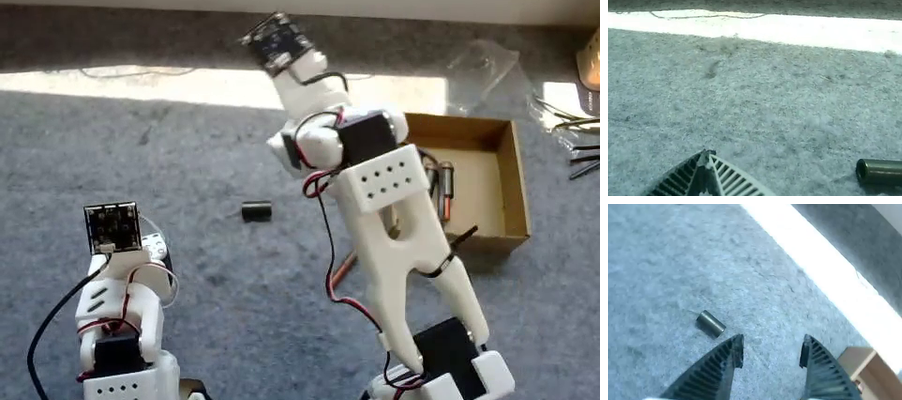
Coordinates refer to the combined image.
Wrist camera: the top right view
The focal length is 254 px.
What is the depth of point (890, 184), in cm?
18.6
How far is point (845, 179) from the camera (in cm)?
19.5
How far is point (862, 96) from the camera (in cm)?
24.3
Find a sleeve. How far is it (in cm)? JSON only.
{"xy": [879, 172], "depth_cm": 18.2}
